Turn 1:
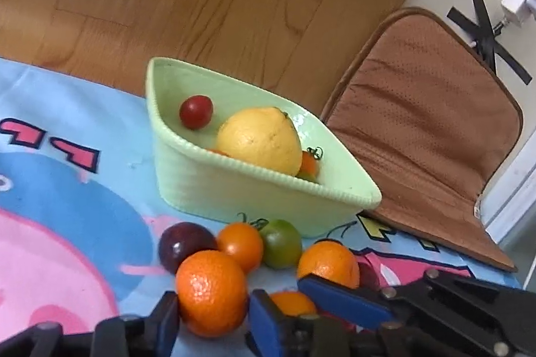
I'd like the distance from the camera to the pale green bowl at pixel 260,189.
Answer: 21.0 cm
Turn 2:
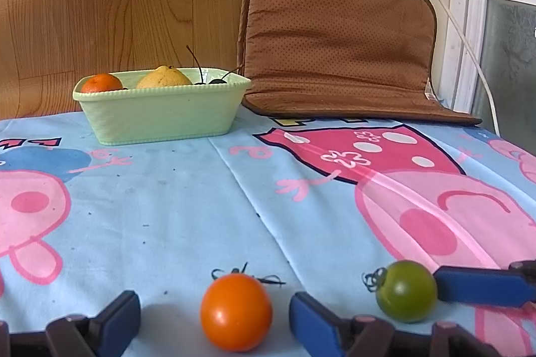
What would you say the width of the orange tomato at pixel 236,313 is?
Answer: 2.8 cm
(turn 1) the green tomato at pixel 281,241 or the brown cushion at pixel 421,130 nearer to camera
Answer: the green tomato
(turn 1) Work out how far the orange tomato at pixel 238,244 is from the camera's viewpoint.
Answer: 19.5 cm
